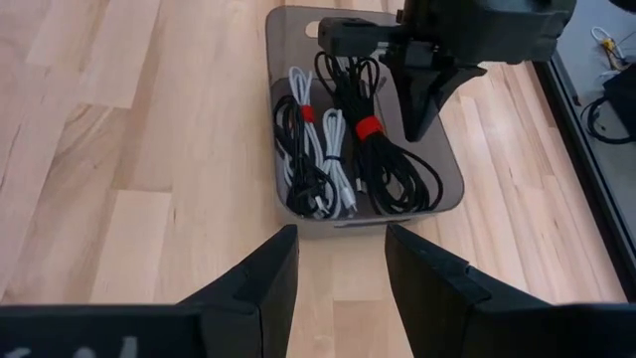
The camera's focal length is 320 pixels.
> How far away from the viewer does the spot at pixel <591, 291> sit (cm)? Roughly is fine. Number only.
35
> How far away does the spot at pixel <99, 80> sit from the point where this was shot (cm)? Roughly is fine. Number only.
29
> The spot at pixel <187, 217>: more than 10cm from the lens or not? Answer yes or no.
Yes.
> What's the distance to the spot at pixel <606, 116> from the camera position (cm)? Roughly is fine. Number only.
199
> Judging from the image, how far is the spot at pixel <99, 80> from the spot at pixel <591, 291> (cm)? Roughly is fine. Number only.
54
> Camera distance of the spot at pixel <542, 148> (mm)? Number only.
418
